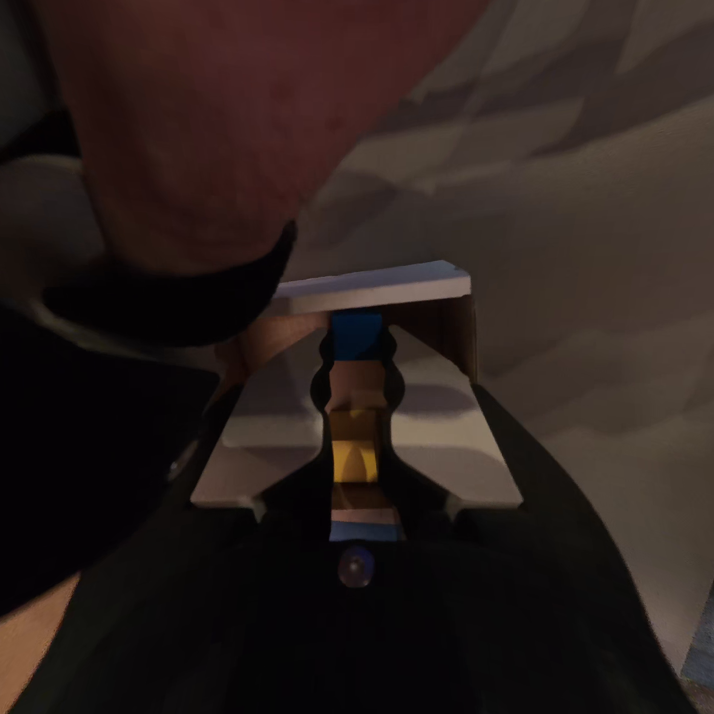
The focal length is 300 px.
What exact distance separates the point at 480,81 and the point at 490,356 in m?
0.11

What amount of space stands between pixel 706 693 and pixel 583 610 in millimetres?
1258

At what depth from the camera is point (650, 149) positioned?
4.31 inches

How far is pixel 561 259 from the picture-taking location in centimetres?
12.7

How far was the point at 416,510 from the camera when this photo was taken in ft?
0.23

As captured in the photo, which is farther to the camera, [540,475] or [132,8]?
[540,475]

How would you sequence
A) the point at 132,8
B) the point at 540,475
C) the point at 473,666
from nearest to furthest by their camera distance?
1. the point at 132,8
2. the point at 473,666
3. the point at 540,475

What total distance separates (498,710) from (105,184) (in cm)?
7.6

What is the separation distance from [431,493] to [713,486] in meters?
0.20

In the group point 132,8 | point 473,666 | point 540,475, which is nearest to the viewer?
point 132,8

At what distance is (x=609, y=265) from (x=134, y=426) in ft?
0.54

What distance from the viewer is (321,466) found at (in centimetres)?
7.0

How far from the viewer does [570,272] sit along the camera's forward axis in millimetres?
128

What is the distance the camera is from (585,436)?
158 millimetres

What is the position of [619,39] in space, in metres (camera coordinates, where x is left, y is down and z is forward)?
(-0.087, -0.105, 0.099)

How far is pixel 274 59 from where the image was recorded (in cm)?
2.1

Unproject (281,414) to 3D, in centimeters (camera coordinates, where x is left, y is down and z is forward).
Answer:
(2.0, 1.6, 8.3)

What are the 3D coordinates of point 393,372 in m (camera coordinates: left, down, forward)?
(-0.012, 0.005, 0.102)

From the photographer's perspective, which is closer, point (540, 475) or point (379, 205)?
point (540, 475)

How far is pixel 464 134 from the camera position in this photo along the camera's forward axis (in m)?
0.11

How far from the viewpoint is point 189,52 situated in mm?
21

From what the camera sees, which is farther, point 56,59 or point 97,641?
point 97,641

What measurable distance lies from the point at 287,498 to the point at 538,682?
4.8cm
